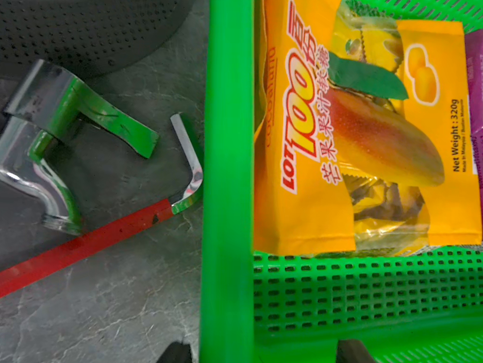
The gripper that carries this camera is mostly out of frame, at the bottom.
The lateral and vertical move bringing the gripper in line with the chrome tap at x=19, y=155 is 11 centimetres left and 3 centimetres up.
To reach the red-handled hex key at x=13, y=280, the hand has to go left.
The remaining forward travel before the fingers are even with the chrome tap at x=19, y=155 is 7 centimetres.
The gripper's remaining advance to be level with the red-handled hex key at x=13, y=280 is 5 centimetres.
